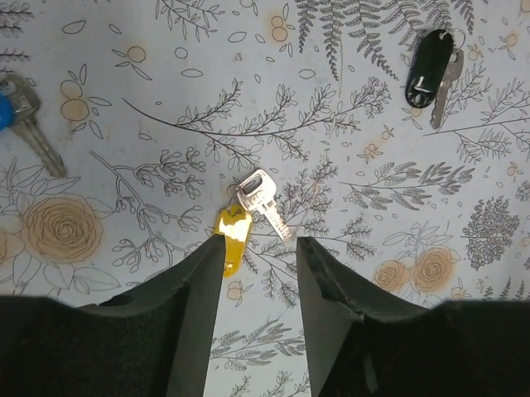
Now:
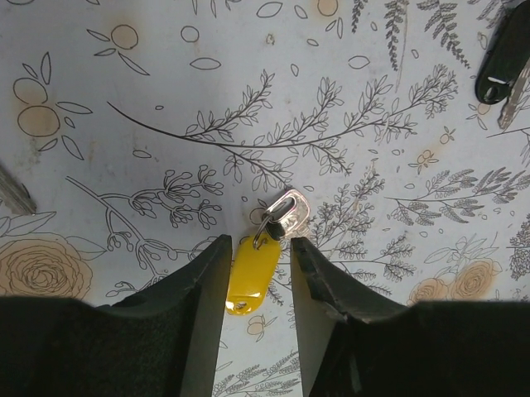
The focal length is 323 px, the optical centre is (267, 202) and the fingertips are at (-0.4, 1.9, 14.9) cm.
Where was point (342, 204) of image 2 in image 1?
[303, 185]
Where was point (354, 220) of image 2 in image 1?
[314, 200]
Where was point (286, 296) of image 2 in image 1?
[260, 265]
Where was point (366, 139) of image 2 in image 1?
[318, 132]
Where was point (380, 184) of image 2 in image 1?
[334, 170]
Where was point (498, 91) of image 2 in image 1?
[425, 98]
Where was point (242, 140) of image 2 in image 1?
[219, 129]
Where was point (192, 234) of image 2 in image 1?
[181, 202]
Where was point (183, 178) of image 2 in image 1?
[175, 156]
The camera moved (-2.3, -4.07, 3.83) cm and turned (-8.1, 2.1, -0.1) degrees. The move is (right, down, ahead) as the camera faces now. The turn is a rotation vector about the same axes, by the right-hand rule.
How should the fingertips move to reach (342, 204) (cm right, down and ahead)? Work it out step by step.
Match in image 1: (303, 185)
Lens distortion: small
Corrected for the turn = (303, 185) rotated by (8.1, -2.1, 0.1) degrees = (292, 139)
Disparity in y = 139 - 204 = -65 px
Pixels from centre = 139 - 202 = -63 px
Depth = (focal length * move down - pixels from centre * move ahead) / disparity = (323 * (-4.07) - (-63) * 3.83) / (-65) = (-1314.61 - (-241.29)) / (-65) = -1073.32 / (-65) = 16.5 cm
Right of the camera = (x - centre x) * depth / focal length = (342 - 267) * 16.5 / 323 = 3.8 cm
Down from the camera = (y - centre y) * depth / focal length = (204 - 202) * 16.5 / 323 = 0.1 cm
Offset = (right, down, depth) - fingertips = (3.8, 0.1, 16.5) - (-0.4, 1.9, 14.9) = (4.2, -1.8, 1.6) cm
Between the fingers? no
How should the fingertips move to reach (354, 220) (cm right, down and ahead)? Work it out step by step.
Match in image 1: (314, 200)
Lens distortion: small
Corrected for the turn = (314, 200) rotated by (8.1, -2.1, 0.1) degrees = (302, 154)
Disparity in y = 154 - 220 = -66 px
Pixels from centre = 154 - 202 = -48 px
Depth = (focal length * move down - pixels from centre * move ahead) / disparity = (323 * (-4.07) - (-48) * 3.83) / (-66) = (-1314.61 - (-183.84)) / (-66) = -1130.77 / (-66) = 17.1 cm
Right of the camera = (x - centre x) * depth / focal length = (354 - 267) * 17.1 / 323 = 4.6 cm
Down from the camera = (y - centre y) * depth / focal length = (220 - 202) * 17.1 / 323 = 1.0 cm
Offset = (right, down, depth) - fingertips = (4.6, 1.0, 17.1) - (-0.4, 1.9, 14.9) = (5.0, -0.9, 2.2) cm
Between the fingers? no
